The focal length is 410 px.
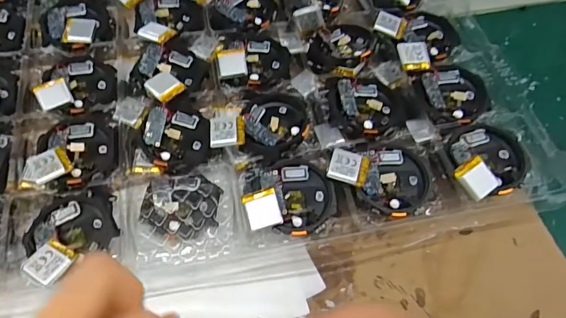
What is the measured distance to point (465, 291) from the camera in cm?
28.6

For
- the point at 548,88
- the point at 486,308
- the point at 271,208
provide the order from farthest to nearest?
the point at 548,88
the point at 486,308
the point at 271,208

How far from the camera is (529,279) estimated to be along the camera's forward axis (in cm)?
29.4

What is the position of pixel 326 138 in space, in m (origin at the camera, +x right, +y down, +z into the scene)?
(0.030, -0.016, 0.302)

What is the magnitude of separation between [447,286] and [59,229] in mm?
250

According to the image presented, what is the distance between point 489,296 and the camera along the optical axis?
0.29 meters

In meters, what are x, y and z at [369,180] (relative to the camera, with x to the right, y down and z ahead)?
(0.056, 0.013, 0.278)

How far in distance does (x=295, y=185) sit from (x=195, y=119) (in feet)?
0.28

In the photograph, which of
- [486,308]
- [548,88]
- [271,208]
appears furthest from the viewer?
[548,88]

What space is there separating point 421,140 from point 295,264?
0.413 ft

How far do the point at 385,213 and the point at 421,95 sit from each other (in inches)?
3.87

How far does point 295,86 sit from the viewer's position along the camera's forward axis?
323 mm

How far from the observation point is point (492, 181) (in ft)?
0.90

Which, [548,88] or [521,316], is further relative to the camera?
[548,88]

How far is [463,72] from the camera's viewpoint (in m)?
0.33

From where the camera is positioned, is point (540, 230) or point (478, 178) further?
point (540, 230)

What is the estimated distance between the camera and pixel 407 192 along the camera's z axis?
282 mm

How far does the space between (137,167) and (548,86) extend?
13.74 inches

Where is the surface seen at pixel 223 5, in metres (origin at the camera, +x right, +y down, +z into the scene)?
(-0.051, -0.129, 0.336)

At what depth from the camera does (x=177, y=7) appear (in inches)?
13.45

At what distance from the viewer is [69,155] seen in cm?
26.3

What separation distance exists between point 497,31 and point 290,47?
20.9cm
